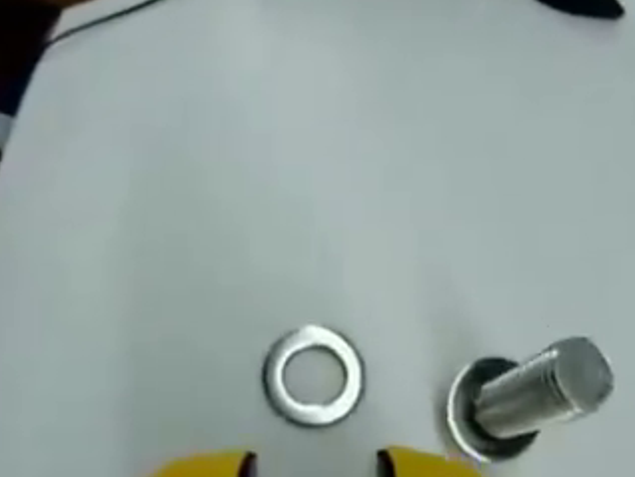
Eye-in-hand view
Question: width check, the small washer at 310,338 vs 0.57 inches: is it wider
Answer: yes

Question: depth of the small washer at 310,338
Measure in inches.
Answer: Roughly 6 inches from the viewpoint.

